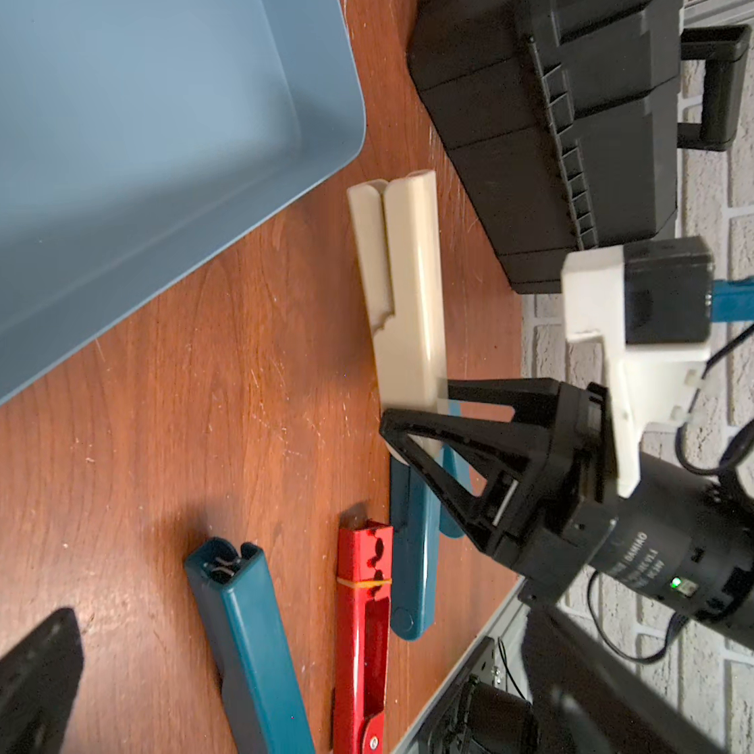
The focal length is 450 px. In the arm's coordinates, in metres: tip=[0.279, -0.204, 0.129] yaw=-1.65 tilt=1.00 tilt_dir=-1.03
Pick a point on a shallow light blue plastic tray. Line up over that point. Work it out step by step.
Shallow light blue plastic tray: at (55, 114)
Spot straight below the gripper: (56, 514)
Error right in the picture ≈ -0.006 m
Error up in the picture ≈ 0.139 m
Picture right, in the arm's axes = (cos(yaw), sin(yaw)) = (cos(-1.65), sin(-1.65)) = (-0.079, -0.997)
Picture up, in the arm's axes = (-sin(yaw), cos(yaw)) = (0.997, -0.079)
Move = error right * picture right + error up * picture up = -0.006 * (-0.079, -0.997) + 0.139 * (0.997, -0.079) = (0.139, -0.005) m
Target = tip + move = (0.279, -0.204) + (0.139, -0.005) = (0.418, -0.209) m
Length of the move = sqrt(0.139^2 + (-0.005)^2) = 0.139 m
Already lined up (within 0.02 m)? 0.139 >= 0.02, so no
